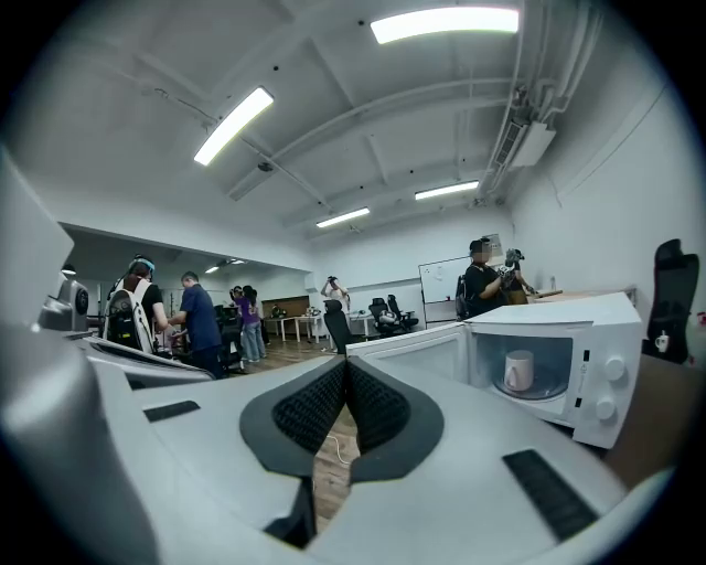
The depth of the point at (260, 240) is 3.54 metres.
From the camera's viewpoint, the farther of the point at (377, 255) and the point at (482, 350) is the point at (377, 255).
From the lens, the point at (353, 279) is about 4.61 metres away.
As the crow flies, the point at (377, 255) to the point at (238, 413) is 4.48 metres.
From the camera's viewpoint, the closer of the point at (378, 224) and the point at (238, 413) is the point at (238, 413).
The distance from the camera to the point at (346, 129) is 1.95 metres.
